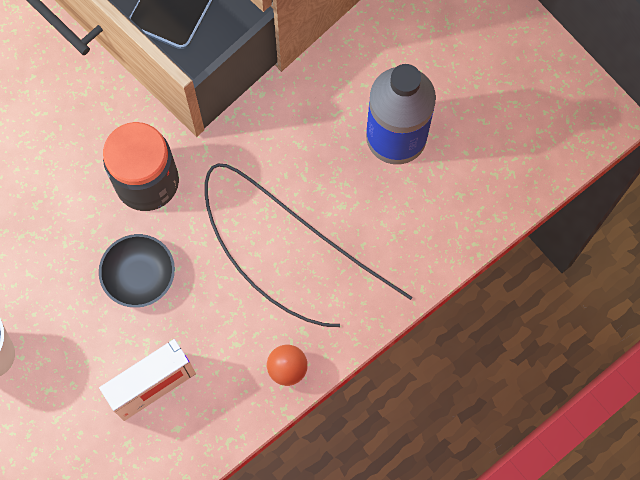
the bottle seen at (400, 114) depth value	1.26 metres
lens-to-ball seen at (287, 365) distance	1.26 metres
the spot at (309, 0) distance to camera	1.31 metres
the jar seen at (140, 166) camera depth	1.27 metres
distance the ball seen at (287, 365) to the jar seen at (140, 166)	0.25 metres
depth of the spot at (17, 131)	1.38 metres
